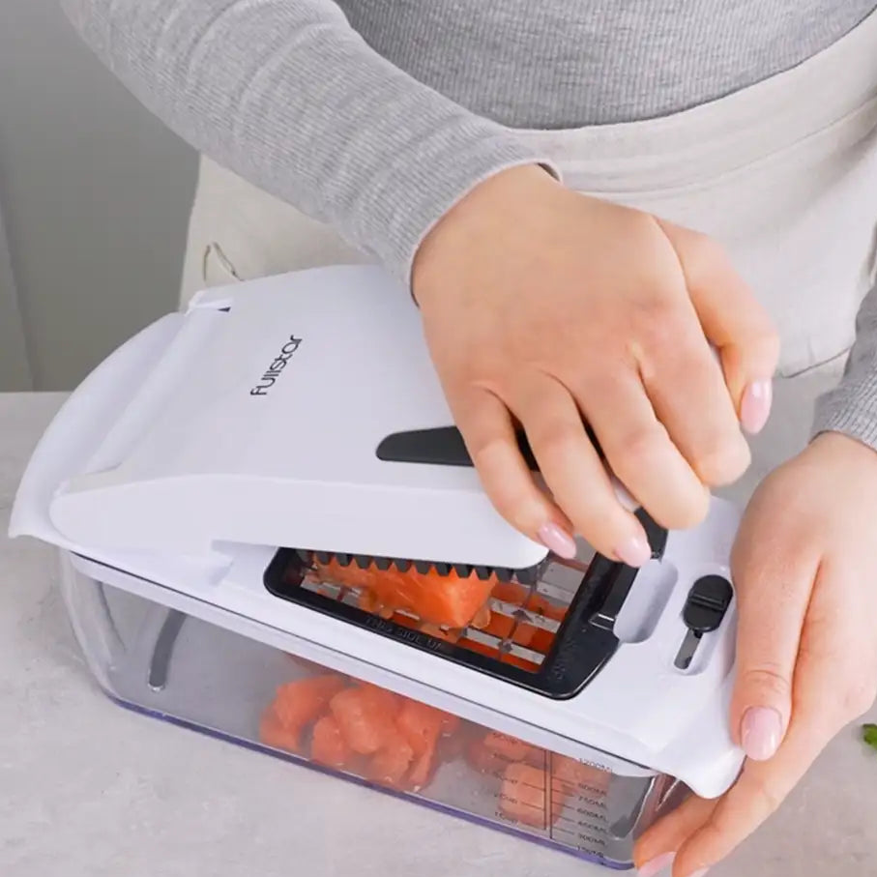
farther target (the clear plastic container, the cream apron):
The cream apron.
farther target (point (681, 90), point (431, 735)):
Point (681, 90).
depth to the vegetable chopper:
753 millimeters.
